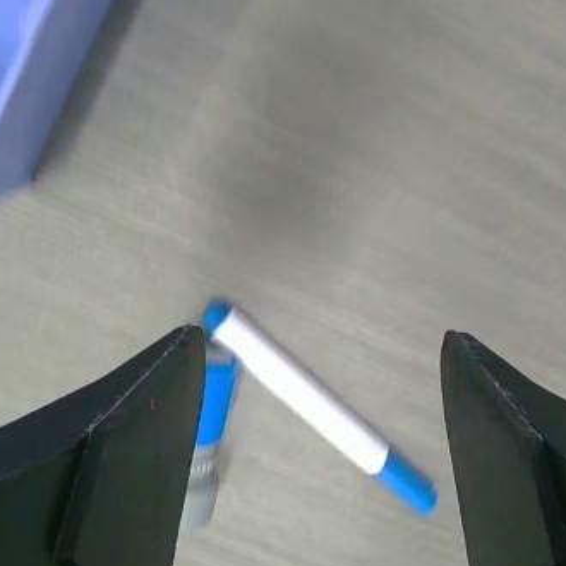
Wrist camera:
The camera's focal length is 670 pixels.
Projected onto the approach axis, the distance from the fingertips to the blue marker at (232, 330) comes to 6 cm.
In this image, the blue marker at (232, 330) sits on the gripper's left.
